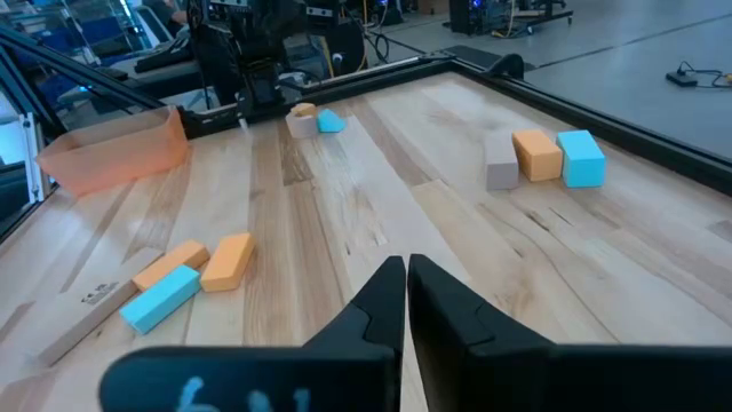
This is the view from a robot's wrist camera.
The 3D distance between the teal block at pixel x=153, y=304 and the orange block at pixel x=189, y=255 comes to 2.3 in.
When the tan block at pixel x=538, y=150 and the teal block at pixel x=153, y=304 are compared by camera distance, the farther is the tan block.
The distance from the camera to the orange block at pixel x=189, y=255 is 13.7 in.
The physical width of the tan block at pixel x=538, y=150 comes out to 1.5 in.
